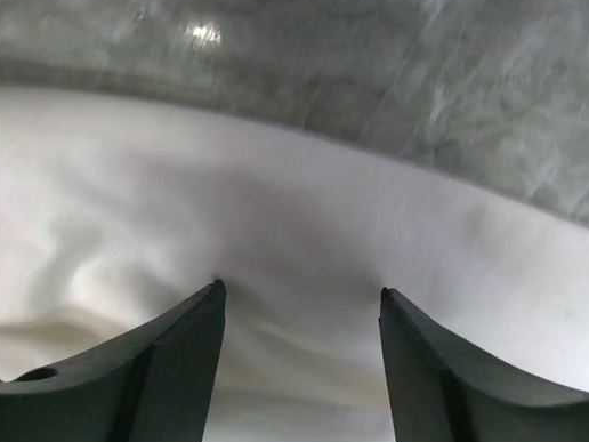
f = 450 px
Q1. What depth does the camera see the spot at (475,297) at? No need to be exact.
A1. Roughly 163 mm

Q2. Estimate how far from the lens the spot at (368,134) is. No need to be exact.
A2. Roughly 139 mm

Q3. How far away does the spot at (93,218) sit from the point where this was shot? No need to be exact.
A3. Roughly 135 mm

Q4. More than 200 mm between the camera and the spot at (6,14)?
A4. No

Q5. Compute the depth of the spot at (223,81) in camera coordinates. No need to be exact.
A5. Roughly 131 mm

